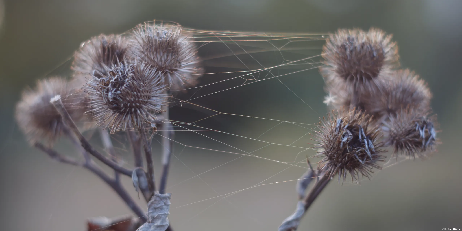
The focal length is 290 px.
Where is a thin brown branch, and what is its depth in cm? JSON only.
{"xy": [100, 175], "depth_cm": 10.9}
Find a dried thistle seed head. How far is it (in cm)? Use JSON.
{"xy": [126, 95], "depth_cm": 8.7}
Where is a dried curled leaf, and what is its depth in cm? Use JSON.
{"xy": [140, 181], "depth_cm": 9.4}
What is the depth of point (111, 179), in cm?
10.7
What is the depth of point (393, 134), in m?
0.116
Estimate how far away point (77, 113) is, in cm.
11.1
